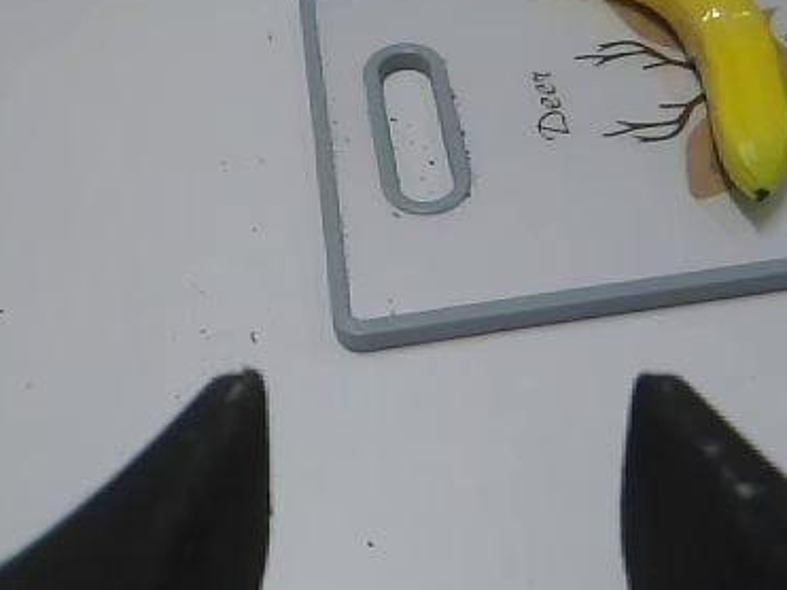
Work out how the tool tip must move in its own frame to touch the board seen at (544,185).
Right by 4.8 centimetres, down by 9.4 centimetres, forward by 33.1 centimetres

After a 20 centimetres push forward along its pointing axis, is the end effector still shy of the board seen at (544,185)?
Yes

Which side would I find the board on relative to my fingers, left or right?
Right

